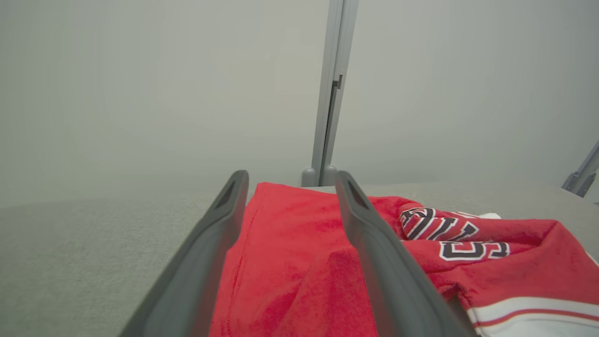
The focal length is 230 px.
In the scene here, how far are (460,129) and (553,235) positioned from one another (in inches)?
22.70

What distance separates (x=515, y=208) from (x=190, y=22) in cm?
67.6

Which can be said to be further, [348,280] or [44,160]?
[44,160]

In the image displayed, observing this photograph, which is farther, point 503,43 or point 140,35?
point 503,43

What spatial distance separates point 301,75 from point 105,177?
580mm

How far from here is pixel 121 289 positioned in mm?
200

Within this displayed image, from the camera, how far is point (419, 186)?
15.77 inches

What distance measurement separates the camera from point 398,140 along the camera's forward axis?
0.68 meters

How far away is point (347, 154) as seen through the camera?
2.233 ft

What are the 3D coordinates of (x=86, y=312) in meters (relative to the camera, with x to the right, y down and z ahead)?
(-0.178, 0.128, 0.178)

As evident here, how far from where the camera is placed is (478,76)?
0.61 meters

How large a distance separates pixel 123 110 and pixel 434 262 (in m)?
0.66

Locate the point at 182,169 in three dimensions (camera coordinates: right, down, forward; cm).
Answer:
(-31.5, 2.6, 61.3)

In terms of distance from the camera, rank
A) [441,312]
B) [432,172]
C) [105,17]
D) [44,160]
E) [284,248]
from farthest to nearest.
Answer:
[432,172], [44,160], [105,17], [284,248], [441,312]

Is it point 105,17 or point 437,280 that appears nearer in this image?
point 437,280

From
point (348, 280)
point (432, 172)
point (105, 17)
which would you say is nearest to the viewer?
point (348, 280)

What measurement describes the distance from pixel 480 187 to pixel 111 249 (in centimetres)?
55.5

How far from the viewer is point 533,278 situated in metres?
0.18

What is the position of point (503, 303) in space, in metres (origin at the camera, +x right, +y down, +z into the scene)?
(0.163, 0.115, 0.173)

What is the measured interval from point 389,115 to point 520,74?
39.6cm

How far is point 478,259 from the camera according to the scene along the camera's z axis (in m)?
0.19

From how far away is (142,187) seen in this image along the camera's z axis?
62.2 cm

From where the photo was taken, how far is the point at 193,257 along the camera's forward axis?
0.06 m
